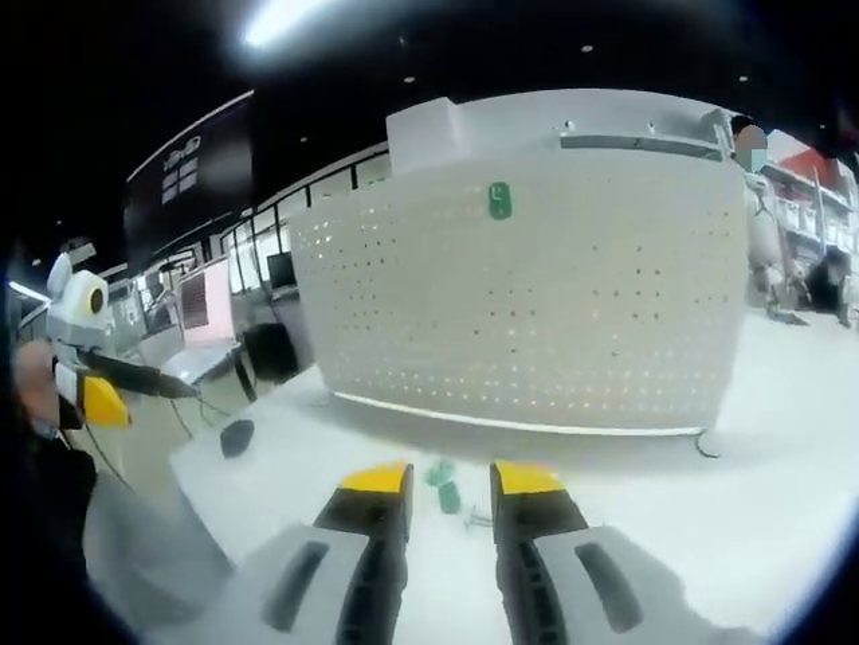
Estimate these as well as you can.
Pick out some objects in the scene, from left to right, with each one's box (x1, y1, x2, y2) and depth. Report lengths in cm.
black plastic object: [220, 419, 255, 458], 39.4 cm
black plastic object: [243, 322, 298, 383], 234.5 cm
black monitor: [267, 253, 297, 289], 260.4 cm
white pegboard panel: [291, 149, 748, 434], 29.2 cm
green plastic piece: [423, 460, 455, 488], 32.8 cm
green plastic piece: [438, 481, 462, 515], 28.3 cm
metal screw: [464, 507, 493, 529], 26.0 cm
green plastic piece: [489, 181, 513, 220], 30.1 cm

